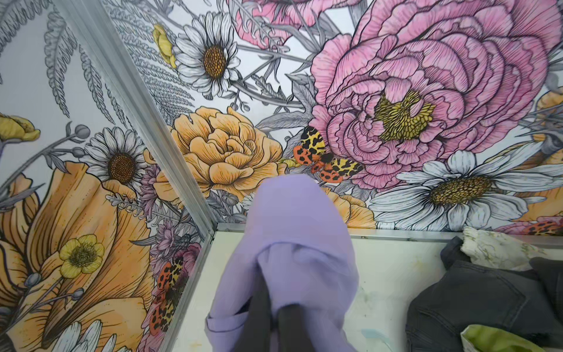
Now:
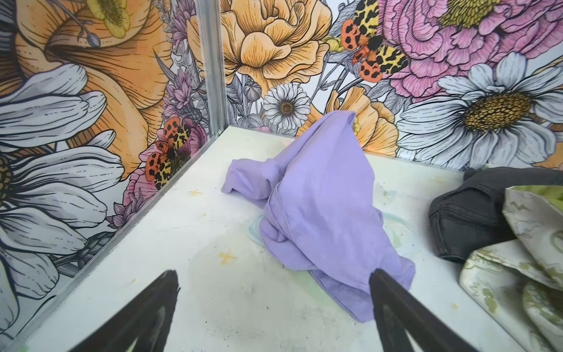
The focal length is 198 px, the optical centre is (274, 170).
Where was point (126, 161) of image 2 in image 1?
[131, 342]
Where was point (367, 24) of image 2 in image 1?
[315, 147]
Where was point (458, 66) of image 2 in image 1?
[411, 164]
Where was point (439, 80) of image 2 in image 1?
[397, 175]
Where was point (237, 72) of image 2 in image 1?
[212, 189]
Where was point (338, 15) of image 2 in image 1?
[287, 144]
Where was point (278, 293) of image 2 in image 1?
out of view
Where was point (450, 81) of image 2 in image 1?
[407, 175]
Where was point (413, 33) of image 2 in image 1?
[359, 148]
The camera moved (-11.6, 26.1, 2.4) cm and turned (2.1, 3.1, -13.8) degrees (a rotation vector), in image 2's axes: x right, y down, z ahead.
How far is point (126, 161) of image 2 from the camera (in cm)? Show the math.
In image 1: (131, 342)
Lens distortion: small, but non-square pixels can throw off triangulation
Depth ≈ 33.0 cm
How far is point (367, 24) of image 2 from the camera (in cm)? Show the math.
In image 1: (315, 147)
Lens distortion: small, but non-square pixels can throw off triangulation
Depth ≈ 39.4 cm
